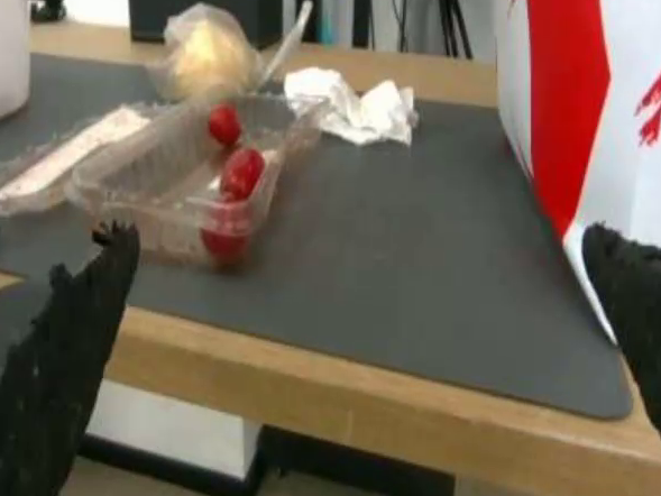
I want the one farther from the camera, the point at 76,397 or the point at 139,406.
The point at 139,406, by depth.
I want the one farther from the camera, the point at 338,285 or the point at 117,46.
The point at 117,46, by depth.
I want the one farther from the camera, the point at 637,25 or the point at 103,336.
The point at 637,25, by depth.
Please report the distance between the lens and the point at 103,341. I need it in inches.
4.2 inches, roughly.
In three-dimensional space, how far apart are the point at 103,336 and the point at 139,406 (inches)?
roughly 47.6 inches
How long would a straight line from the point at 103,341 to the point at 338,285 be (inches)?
Around 7.0 inches, point to point.
